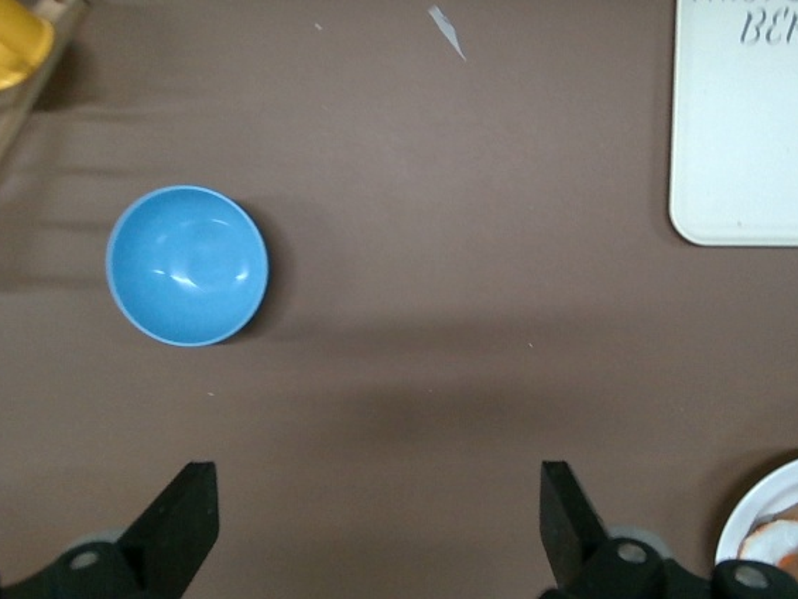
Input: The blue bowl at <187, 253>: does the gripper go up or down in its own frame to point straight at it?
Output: Up
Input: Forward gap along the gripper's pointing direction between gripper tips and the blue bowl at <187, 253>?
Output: Around 33.2 cm
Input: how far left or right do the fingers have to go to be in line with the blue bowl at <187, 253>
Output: Left 19.6 cm
